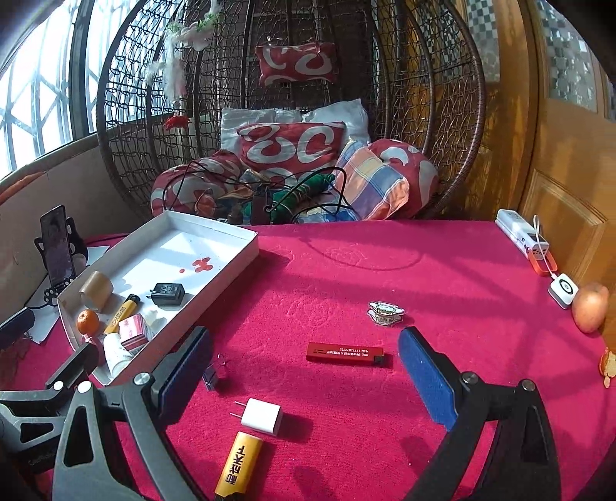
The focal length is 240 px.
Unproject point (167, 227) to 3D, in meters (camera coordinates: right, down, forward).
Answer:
(-0.292, -0.069, 0.436)

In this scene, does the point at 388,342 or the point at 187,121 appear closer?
the point at 388,342

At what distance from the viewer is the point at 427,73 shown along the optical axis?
0.48m

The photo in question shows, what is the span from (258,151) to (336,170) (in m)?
0.27

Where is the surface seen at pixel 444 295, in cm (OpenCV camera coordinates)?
(18.8, 4.8, 28.2)

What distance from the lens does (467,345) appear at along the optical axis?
0.708ft

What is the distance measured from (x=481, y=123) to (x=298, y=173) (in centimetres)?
55.0

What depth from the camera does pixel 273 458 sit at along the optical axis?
0.481 feet

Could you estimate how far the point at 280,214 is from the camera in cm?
49.6

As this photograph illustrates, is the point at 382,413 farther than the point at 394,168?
No

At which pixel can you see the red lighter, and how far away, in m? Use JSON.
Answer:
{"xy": [345, 353], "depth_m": 0.218}

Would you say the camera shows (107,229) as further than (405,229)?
Yes

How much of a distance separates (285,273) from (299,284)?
0.03 metres

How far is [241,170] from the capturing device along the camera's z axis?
70.7 cm

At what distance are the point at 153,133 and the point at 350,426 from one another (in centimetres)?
83.2

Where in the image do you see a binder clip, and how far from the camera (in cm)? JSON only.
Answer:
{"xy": [213, 376], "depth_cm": 20.0}

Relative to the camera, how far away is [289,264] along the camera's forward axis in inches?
13.80

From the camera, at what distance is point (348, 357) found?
0.21 m

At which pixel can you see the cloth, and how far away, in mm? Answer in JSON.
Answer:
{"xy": [443, 270], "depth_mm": 320}

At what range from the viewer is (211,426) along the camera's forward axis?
0.17 meters
